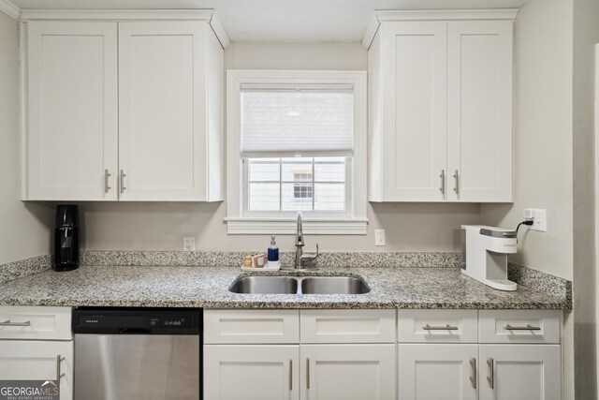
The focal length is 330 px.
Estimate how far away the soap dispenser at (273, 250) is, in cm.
215.2
